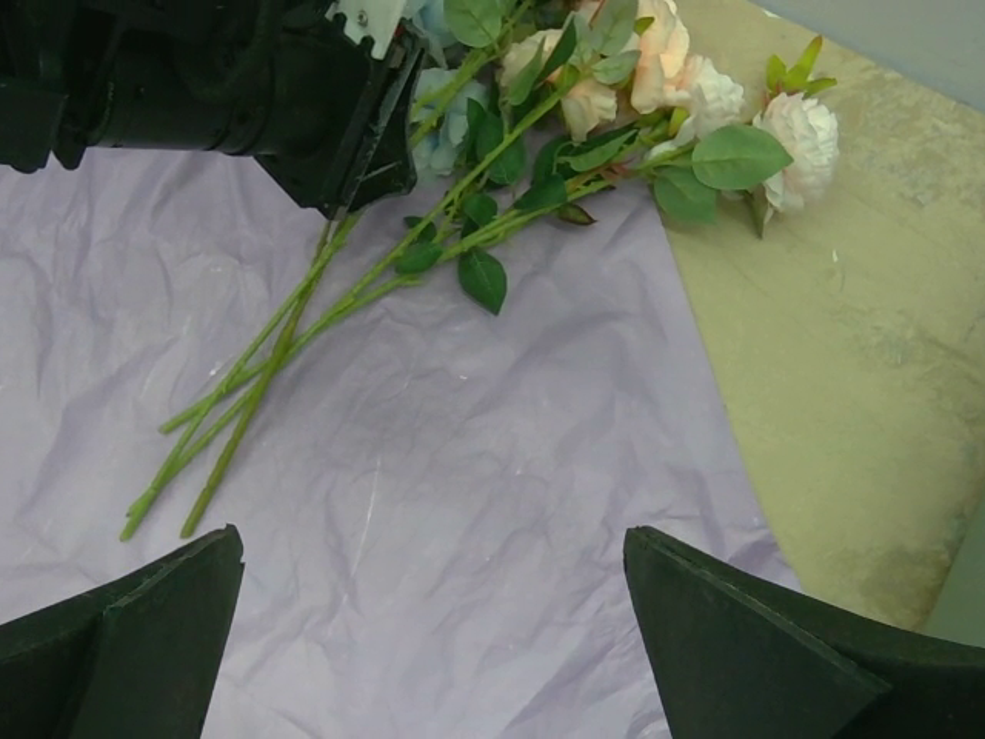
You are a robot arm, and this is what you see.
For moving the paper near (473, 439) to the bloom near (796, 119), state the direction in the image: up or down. up
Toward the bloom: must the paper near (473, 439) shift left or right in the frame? right
